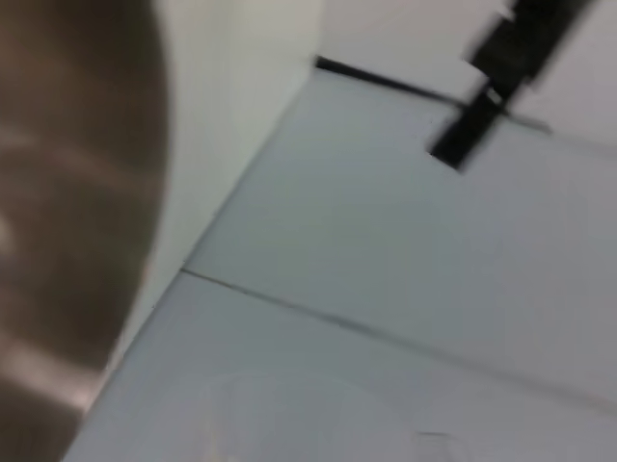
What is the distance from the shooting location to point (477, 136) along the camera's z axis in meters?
0.23

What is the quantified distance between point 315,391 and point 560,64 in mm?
510

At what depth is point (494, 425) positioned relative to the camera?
49.7 centimetres

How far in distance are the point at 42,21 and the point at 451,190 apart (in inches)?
21.83

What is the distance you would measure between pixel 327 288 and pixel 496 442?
0.20 metres

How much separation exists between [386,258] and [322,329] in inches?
4.51

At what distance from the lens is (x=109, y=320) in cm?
25.7

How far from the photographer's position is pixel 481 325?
0.57m

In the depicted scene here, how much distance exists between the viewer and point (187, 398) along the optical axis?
489mm

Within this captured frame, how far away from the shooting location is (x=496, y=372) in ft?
1.75

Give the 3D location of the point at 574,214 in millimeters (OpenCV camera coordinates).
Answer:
(303, -21, 689)

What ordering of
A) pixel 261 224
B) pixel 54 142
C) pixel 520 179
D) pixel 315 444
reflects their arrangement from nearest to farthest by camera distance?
pixel 54 142 → pixel 315 444 → pixel 261 224 → pixel 520 179

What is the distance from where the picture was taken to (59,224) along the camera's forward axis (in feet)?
0.82

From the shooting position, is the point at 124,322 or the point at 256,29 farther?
the point at 256,29

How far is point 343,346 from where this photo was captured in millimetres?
535

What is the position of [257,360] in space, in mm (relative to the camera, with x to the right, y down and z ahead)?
(-50, 114, 518)

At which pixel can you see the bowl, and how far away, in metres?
(58, 193), 0.247 metres

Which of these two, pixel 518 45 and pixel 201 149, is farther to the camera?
pixel 201 149
